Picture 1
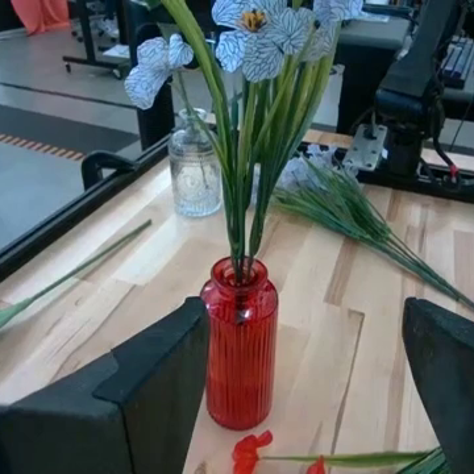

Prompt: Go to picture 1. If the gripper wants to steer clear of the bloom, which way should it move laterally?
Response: right

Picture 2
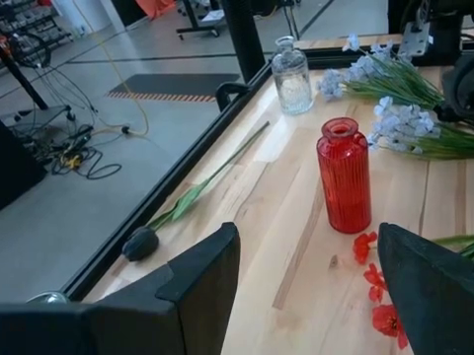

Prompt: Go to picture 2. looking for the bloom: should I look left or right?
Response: right

